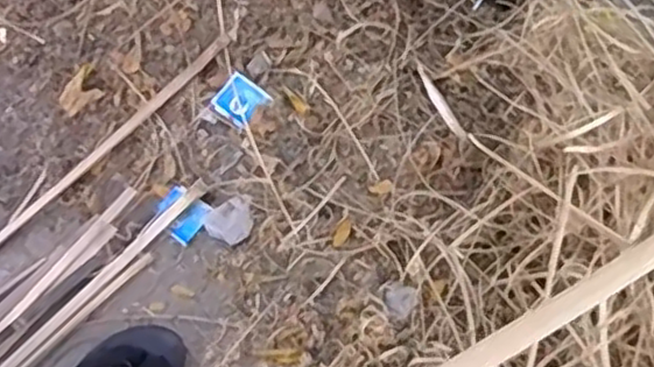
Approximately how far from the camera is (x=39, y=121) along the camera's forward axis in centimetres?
100.5

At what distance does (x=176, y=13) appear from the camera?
104.7 cm

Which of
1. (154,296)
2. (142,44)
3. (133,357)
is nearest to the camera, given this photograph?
(133,357)

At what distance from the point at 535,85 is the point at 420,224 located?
0.712 ft

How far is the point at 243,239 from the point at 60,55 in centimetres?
36.5

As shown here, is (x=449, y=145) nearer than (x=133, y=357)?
No

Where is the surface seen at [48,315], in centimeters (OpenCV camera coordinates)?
(-33.0, 15.7, 89.2)

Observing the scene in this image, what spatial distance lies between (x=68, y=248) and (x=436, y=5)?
1.919 feet

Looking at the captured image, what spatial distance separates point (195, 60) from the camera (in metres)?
1.025

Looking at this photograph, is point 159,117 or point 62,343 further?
point 159,117

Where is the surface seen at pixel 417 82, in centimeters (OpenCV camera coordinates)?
(12.1, -13.4, 98.9)

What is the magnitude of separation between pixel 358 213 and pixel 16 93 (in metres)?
0.490

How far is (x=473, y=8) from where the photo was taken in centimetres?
104.6

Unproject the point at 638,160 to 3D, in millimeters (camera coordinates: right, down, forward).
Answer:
(344, -26, 810)

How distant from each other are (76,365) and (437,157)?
0.499 m

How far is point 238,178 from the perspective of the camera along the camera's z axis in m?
0.968

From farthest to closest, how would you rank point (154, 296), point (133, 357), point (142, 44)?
point (142, 44), point (154, 296), point (133, 357)

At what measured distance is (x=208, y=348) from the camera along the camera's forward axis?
2.877ft

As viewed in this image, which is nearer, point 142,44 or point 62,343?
point 62,343

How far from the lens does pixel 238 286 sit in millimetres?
920

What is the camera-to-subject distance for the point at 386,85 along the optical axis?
982mm

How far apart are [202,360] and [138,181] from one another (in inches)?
10.02

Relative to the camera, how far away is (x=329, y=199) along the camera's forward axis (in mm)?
939
